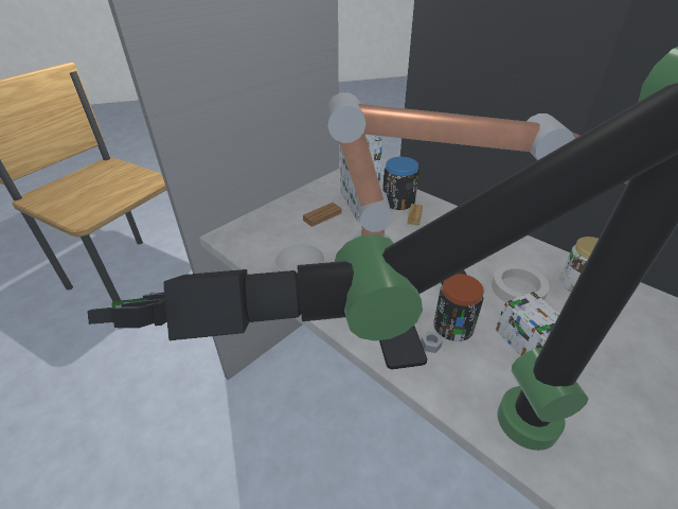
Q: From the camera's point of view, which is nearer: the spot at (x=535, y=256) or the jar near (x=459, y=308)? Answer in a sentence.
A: The spot at (x=535, y=256) and the jar near (x=459, y=308) differ in depth, and the closer of them is the jar near (x=459, y=308).
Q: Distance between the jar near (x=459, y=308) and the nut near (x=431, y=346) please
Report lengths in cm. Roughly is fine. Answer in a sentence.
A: A string stretched from the jar near (x=459, y=308) to the nut near (x=431, y=346) would measure 9 centimetres.
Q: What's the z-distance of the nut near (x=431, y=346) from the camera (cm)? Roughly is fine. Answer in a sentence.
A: The nut near (x=431, y=346) lies at roughly 72 centimetres from the camera.
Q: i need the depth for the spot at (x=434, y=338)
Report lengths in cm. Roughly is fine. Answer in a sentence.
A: Measured from the camera, the spot at (x=434, y=338) is 74 centimetres away.
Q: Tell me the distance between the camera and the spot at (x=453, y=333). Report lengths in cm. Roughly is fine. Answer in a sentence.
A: The estimated depth of the spot at (x=453, y=333) from the camera is 73 centimetres.
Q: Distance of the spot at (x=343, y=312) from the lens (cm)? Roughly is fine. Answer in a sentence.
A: The range from the camera to the spot at (x=343, y=312) is 36 centimetres.
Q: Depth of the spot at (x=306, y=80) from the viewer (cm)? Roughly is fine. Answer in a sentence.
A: From the viewpoint of this photo, the spot at (x=306, y=80) is 112 centimetres away.
